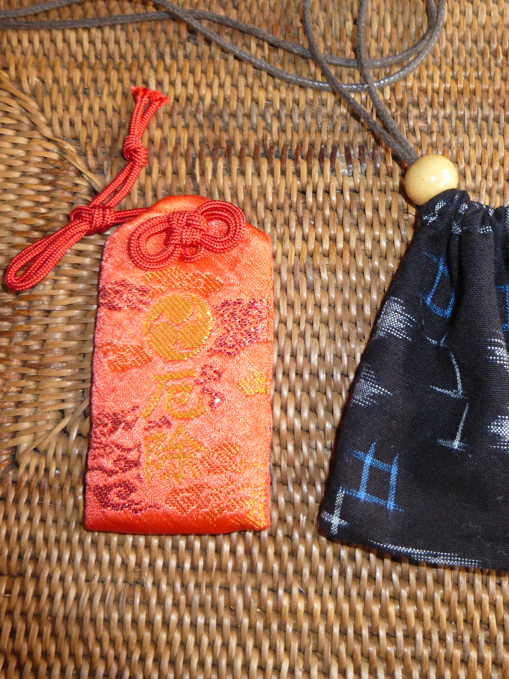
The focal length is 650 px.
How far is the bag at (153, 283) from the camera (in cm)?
17.0
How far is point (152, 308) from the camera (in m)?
0.166
